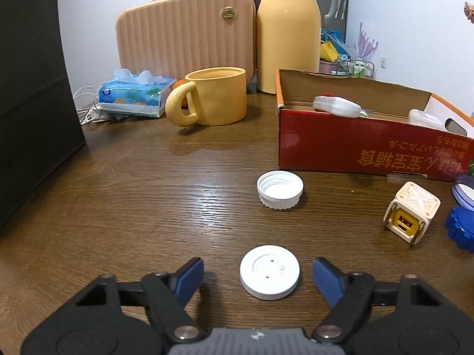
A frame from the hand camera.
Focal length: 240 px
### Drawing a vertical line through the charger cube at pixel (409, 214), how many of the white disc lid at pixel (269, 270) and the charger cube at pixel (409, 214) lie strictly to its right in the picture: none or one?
none

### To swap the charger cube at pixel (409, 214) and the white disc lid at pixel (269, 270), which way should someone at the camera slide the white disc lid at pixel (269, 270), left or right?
right

